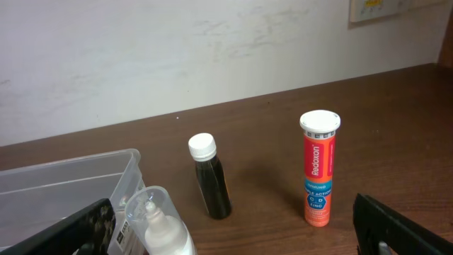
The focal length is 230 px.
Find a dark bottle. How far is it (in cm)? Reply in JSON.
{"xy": [202, 142], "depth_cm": 25.6}
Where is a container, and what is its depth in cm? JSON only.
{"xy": [320, 121], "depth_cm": 20.3}
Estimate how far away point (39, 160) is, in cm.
54.6
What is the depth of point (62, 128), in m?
0.673
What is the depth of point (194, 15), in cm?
55.9
